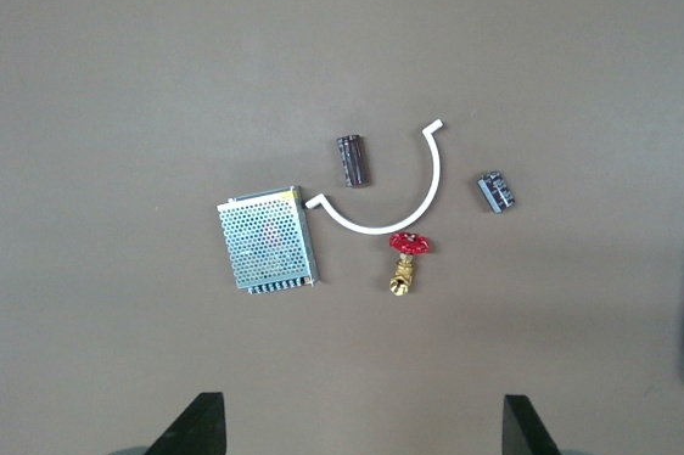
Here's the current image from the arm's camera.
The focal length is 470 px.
> What three-part shift, in the hand's frame, reaches the red valve near (411, 243)?
right: 3.2 cm, up: 2.4 cm, forward: 42.2 cm
